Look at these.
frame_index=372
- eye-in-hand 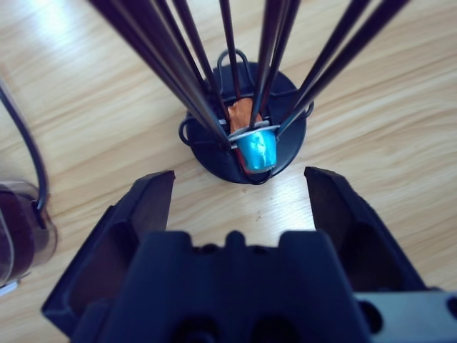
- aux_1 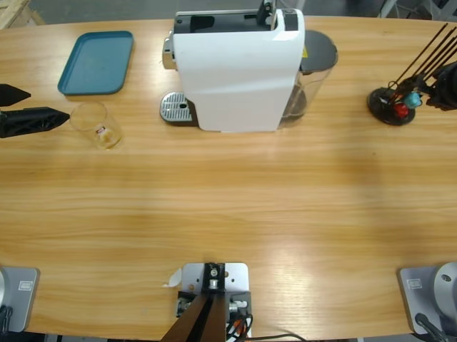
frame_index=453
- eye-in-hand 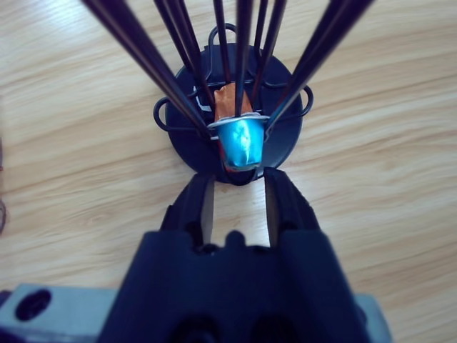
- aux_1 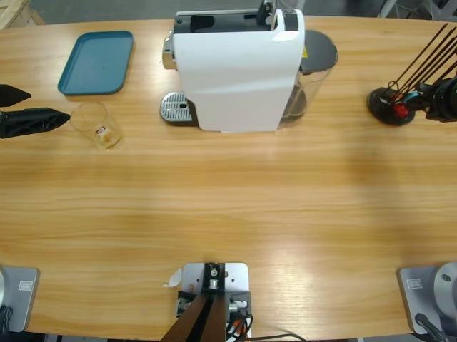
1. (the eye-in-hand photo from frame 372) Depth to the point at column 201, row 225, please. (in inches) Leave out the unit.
8.2
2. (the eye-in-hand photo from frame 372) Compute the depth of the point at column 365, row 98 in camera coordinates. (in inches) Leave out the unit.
7.7
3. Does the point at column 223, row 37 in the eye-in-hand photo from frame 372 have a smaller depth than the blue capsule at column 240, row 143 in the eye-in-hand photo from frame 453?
nope
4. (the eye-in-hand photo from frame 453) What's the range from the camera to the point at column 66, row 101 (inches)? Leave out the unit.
7.0
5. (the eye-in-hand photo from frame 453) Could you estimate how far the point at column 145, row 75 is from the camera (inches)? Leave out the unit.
6.9
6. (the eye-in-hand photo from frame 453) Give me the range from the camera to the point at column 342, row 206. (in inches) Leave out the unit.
7.1
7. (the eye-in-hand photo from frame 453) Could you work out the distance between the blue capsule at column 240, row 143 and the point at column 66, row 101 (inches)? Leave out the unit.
6.5
